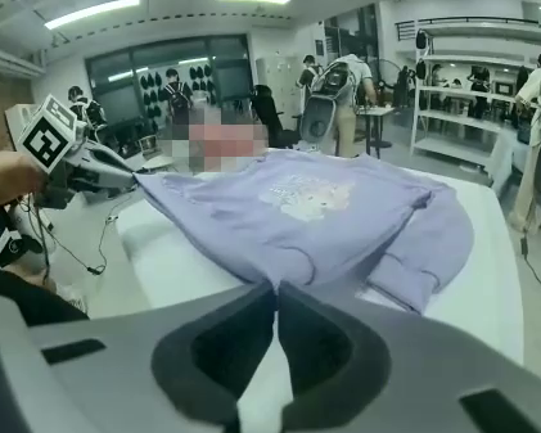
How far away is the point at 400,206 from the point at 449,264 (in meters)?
0.147

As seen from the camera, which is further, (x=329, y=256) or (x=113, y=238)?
(x=113, y=238)

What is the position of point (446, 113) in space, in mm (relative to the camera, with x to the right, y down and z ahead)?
(2537, -1396, 1943)

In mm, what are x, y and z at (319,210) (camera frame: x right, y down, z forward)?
(93, -11, 365)

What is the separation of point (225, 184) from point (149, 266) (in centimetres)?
26.9

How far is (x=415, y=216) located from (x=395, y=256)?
12.2cm

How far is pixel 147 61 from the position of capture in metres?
2.825

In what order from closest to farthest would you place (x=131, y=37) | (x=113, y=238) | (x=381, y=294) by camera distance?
1. (x=381, y=294)
2. (x=113, y=238)
3. (x=131, y=37)

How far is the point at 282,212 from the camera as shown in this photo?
37.6 cm

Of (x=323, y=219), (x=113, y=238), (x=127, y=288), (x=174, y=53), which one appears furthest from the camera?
(x=174, y=53)

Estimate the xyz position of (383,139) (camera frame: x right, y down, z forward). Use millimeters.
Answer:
(2143, -1413, 3152)

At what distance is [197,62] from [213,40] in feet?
2.168

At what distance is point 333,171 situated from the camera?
493 millimetres

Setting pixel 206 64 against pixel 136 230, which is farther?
pixel 206 64

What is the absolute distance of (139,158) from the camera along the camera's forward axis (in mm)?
3307

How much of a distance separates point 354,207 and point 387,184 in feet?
0.440

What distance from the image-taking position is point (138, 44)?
253.7 centimetres

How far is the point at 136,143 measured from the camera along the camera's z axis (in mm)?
3462

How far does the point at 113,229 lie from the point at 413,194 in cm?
259.6

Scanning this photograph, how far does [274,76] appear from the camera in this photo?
3.563m

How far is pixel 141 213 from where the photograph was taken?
0.474 m

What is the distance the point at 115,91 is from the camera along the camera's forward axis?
9.234 feet

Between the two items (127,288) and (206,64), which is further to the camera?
(206,64)
